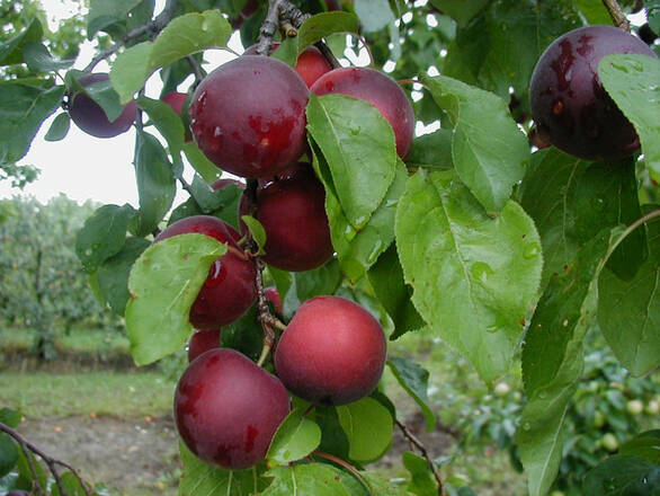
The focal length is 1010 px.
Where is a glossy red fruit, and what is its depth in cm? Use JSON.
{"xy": [582, 95], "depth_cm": 38.5}
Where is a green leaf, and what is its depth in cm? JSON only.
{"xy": [467, 268], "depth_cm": 36.1}
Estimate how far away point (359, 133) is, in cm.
38.5
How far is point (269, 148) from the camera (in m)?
0.384
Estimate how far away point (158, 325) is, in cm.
37.7
